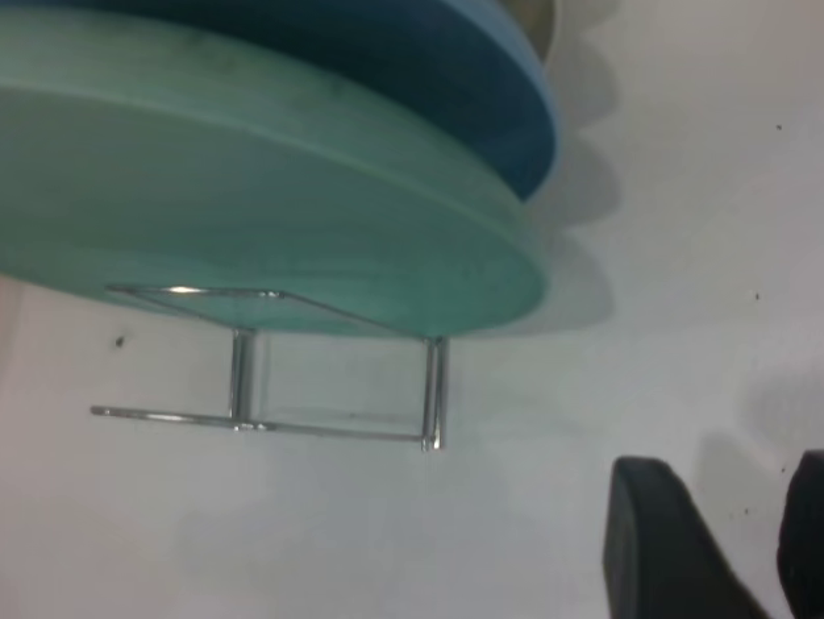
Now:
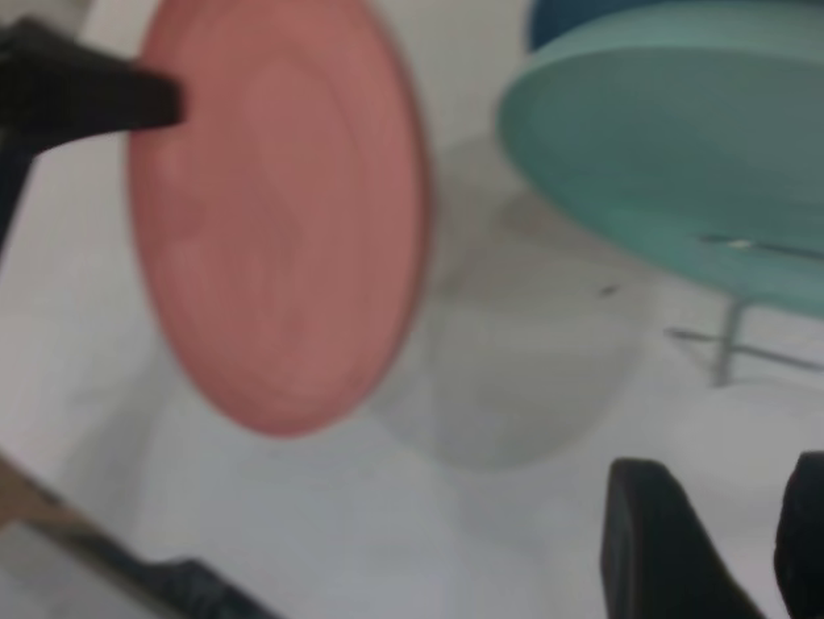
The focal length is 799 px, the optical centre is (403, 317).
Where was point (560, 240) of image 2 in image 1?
[57, 292]
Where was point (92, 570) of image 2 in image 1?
out of view
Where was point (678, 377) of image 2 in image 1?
[201, 424]
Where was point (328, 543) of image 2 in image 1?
out of view
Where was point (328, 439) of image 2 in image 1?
out of view
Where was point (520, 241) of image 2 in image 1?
[14, 301]
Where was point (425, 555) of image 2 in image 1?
out of view
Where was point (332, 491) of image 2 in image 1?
out of view
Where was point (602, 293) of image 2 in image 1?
[111, 345]
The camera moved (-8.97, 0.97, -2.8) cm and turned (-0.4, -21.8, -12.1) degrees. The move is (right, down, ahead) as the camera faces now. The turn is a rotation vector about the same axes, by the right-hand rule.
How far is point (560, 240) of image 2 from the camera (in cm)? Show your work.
Match in image 1: (57, 292)
Lens distortion: small
With the camera's turn undone = (57, 292) rotated by (0.4, 21.8, 12.1) degrees = (390, 253)
Disparity in x = 390 - 560 = -170 px
Pixels from centre = 390 - 403 = -13 px
Depth = (focal length * move right - pixels from centre * move ahead) / disparity = (799 * (-8.97) - (-13) * (-2.8)) / (-170) = (-7167.03 - 36.4) / (-170) = -7203.43 / (-170) = 42.4 cm
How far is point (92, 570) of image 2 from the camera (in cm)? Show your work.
Match in image 1: out of view, so can't triangulate
Estimated depth: about 156.3 cm
